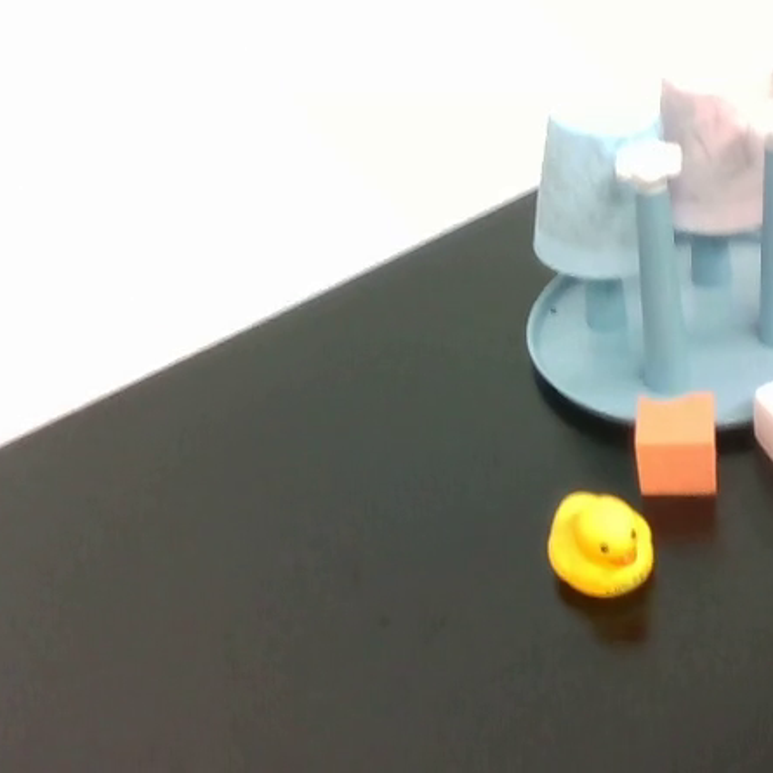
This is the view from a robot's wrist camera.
Query: Cropping away the half of the image with the yellow duck, which half would be kept, left or right?
Result: left
Query: Could the gripper sweep through the whole left half of the photo and hit the light blue cup stand near (720, 317)?
Result: no
Query: Viewed in portrait after a clockwise quarter-turn, does the light blue cup stand near (720, 317) lie toward the bottom or top?
Result: bottom
